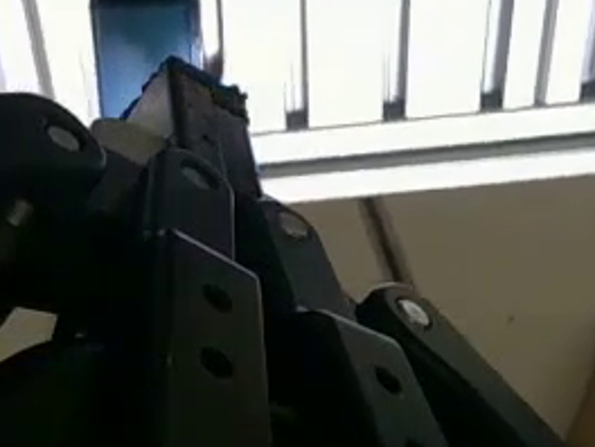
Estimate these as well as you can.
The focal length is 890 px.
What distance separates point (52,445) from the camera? 72 mm.
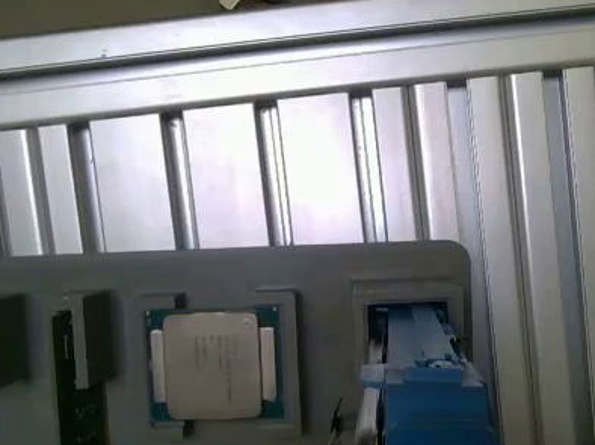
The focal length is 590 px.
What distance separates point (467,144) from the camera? 241 mm.
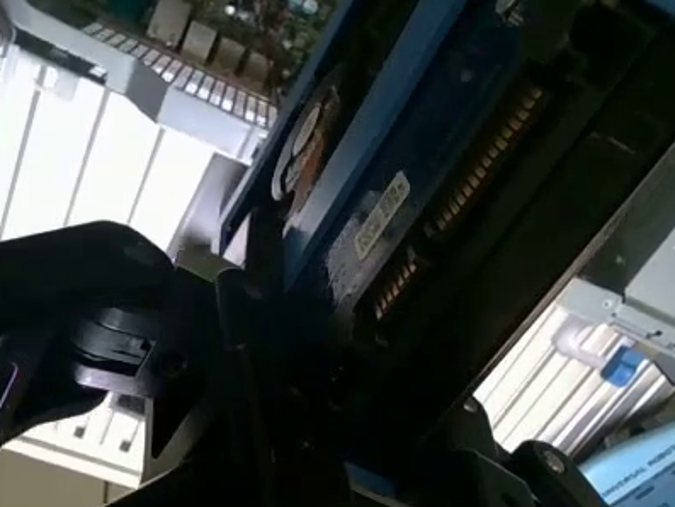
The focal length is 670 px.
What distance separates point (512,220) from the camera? 92 mm.
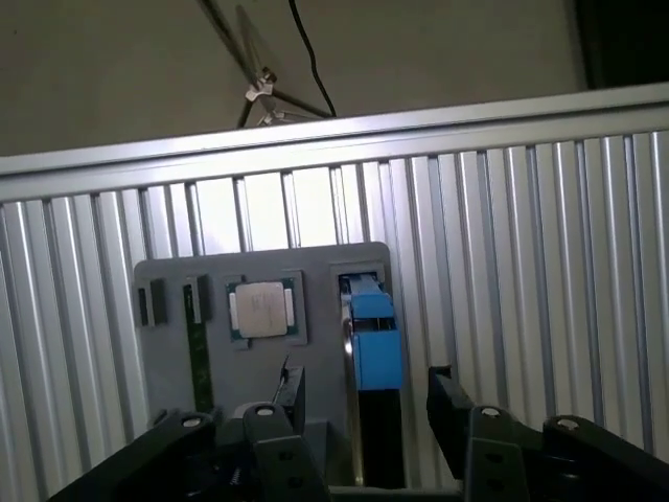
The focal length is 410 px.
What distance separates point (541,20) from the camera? 1031 mm.
